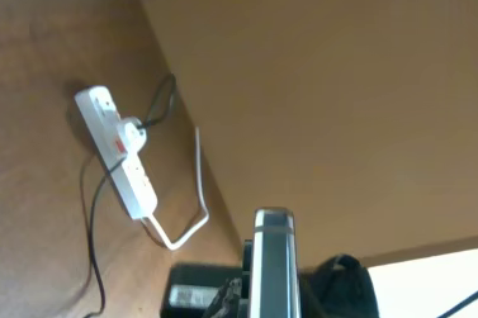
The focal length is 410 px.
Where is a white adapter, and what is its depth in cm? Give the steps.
Position in the image: (118, 136)
Edges: (96, 86), (153, 210)
Size in pixels = √((153 - 96)² + (210 - 86)²) = 136 px
Real size ≈ 20.6 cm
Distance = focal length · real size / size in pixels = 410 · 20.6 / 136 = 62.1 cm
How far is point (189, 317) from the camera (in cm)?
17.8
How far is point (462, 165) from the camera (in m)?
0.956
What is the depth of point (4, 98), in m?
0.452
